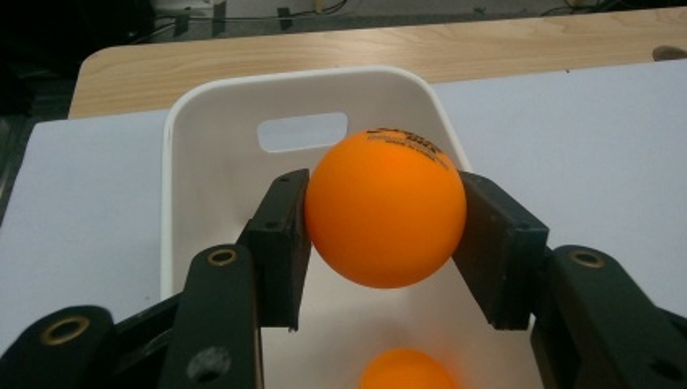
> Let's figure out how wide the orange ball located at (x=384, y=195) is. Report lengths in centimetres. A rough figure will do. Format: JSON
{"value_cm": 4}
